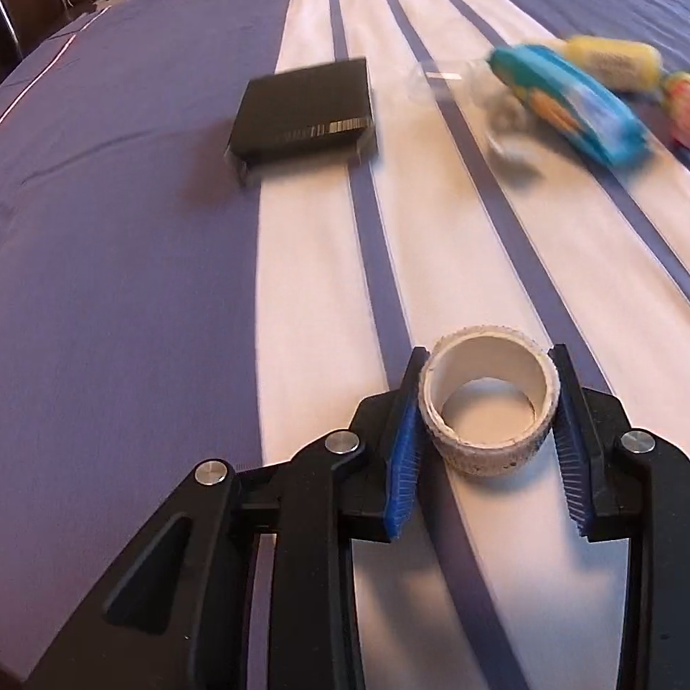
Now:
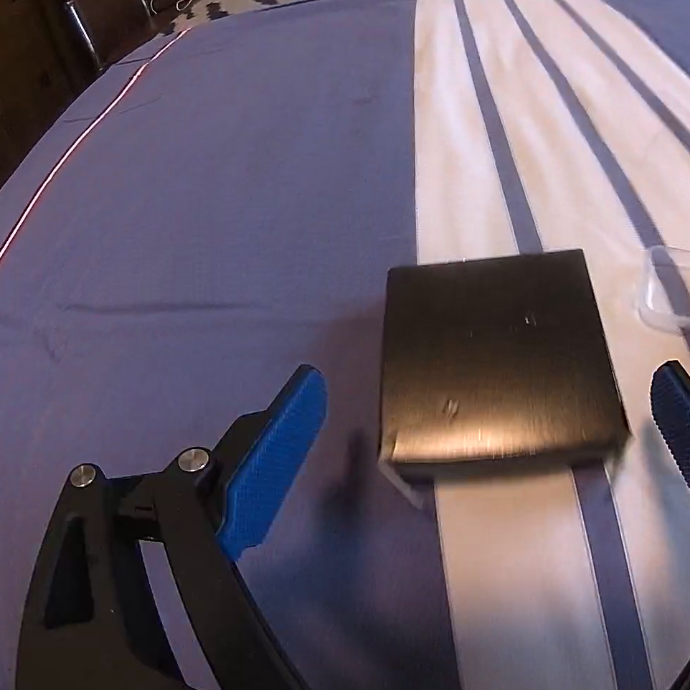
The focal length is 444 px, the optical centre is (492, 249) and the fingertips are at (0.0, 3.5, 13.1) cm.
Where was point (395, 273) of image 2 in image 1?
[251, 84]
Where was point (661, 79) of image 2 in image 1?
out of view
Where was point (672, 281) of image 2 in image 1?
[437, 82]
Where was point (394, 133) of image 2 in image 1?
[267, 41]
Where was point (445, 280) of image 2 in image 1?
[279, 79]
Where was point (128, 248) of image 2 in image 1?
[70, 133]
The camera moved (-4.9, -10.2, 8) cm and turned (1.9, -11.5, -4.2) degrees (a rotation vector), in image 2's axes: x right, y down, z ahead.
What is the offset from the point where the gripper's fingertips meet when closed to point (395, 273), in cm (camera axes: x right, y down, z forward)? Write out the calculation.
Same point in image 1: (251, 84)
Lens distortion: too large to triangulate
Depth ≈ 15.7 cm
Right of the camera = (x − centre x) × depth ÷ focal length = (395 − 492) × 15.7 ÷ 444 = -3.4 cm
Down from the camera = (y − centre y) × depth ÷ focal length = (273 − 249) × 15.7 ÷ 444 = 0.8 cm
Offset = (right, down, depth) − fingertips = (-3.4, 0.8, 15.7) − (0.0, 3.5, 13.1) = (-3.4, -2.7, 2.6) cm
Between the fingers? no
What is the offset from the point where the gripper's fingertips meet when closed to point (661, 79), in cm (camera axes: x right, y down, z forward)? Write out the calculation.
Same point in image 1: out of view, so can't triangulate
Depth ≈ 28.6 cm
Right of the camera ≈ 12.2 cm
Down from the camera ≈ -12.3 cm
Offset = (right, down, depth) − fingertips = (12.2, -12.3, 28.6) − (0.0, 3.5, 13.1) = (12.2, -15.8, 15.5) cm
Between the fingers? no
